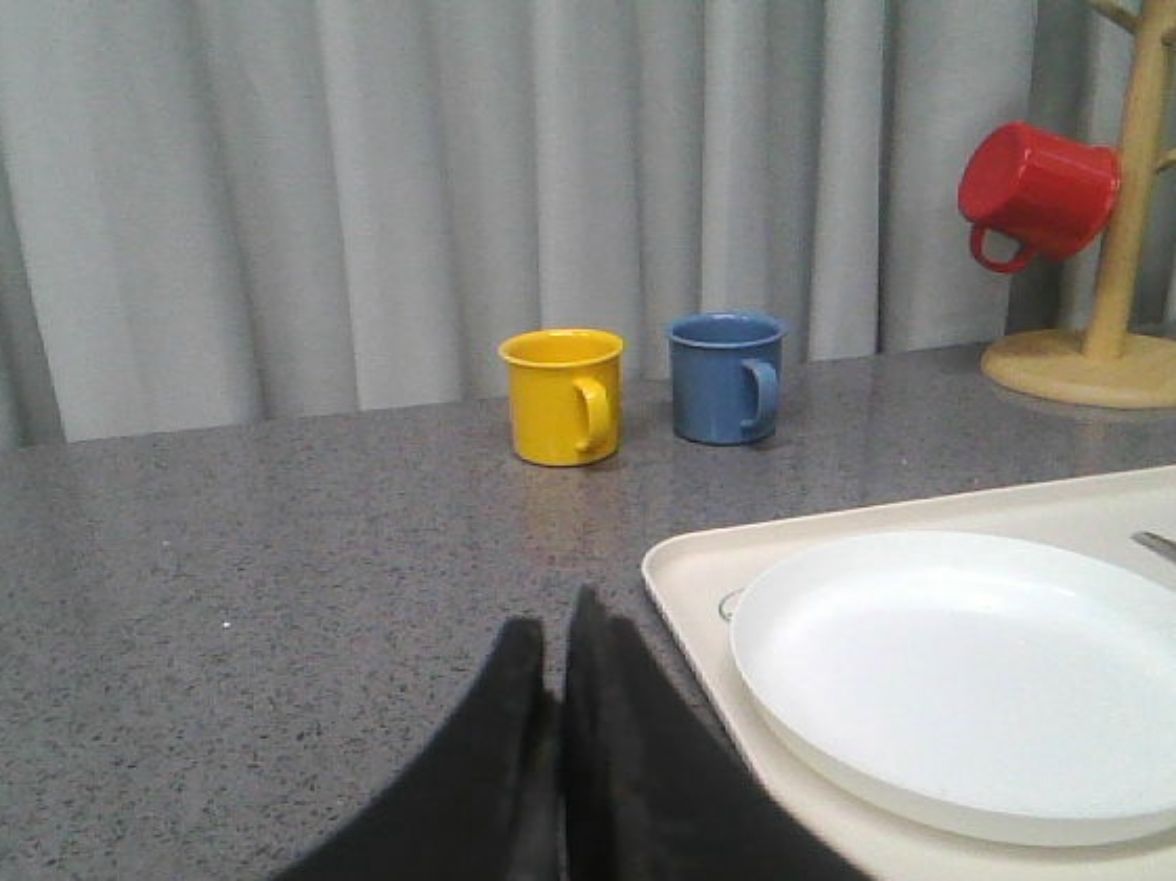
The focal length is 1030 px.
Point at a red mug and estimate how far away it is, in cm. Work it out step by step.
Location: (1040, 187)
Opposite edges: (960, 182), (1103, 225)
Size in the image = √((1103 − 960)² + (225 − 182)²) = 149 px
True size ≈ 10.0 cm
Distance = focal length × true size / size in the image = 1030 × 10.0 / 149 = 69.1 cm
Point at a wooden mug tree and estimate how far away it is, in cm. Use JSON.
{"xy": [1105, 366], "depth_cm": 72.8}
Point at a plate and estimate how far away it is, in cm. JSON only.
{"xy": [1007, 691], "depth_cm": 39.6}
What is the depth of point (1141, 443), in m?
0.626
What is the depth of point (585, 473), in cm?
62.6
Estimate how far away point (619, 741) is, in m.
0.090
